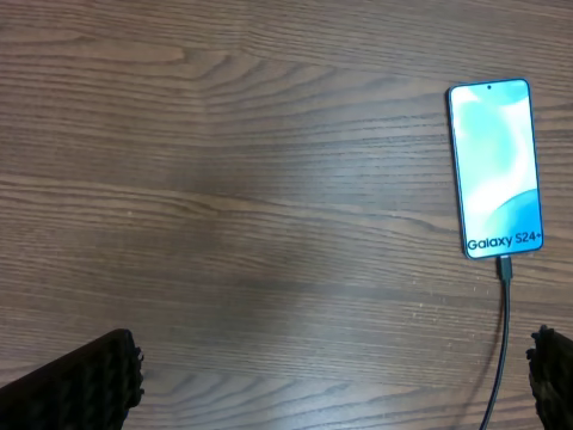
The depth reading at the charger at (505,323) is 13.5 inches.
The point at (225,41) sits 13.4 inches from the camera.
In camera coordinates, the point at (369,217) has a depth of 13.6 inches.
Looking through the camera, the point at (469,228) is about 13.2 inches away.
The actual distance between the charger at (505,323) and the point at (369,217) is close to 6.4 inches.
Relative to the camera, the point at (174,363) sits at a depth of 14.1 inches.
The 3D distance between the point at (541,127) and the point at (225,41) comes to 11.7 inches.
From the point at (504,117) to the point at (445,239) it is 4.7 inches.
